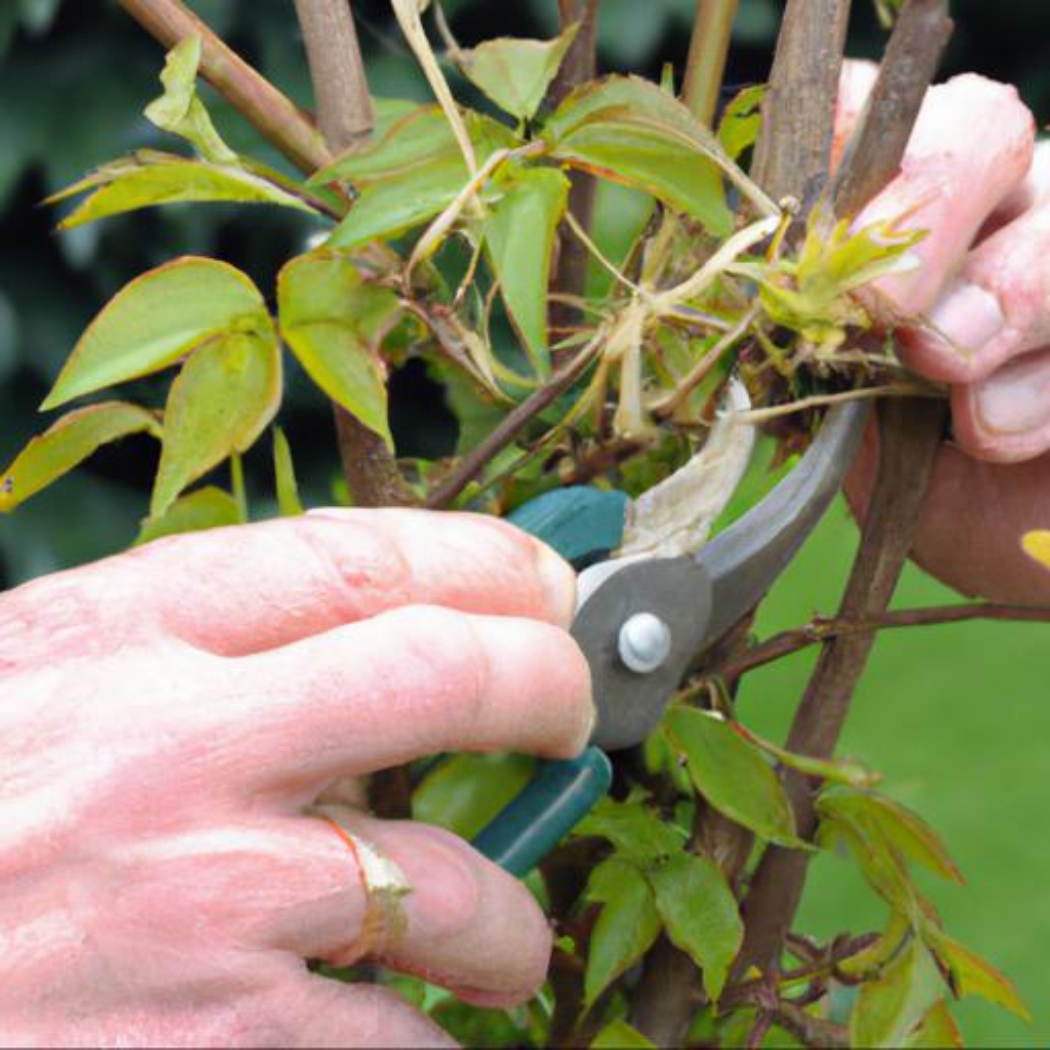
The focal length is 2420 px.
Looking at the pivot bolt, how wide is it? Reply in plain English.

That'd be about 1.1 cm.

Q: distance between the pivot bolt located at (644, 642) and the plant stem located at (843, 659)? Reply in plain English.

approx 7.8 cm

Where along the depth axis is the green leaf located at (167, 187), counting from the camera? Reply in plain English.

42.3 cm from the camera.

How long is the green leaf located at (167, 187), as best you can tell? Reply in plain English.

About 4.5 cm, I think.

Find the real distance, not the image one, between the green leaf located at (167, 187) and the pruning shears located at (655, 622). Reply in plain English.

About 11.7 cm apart.

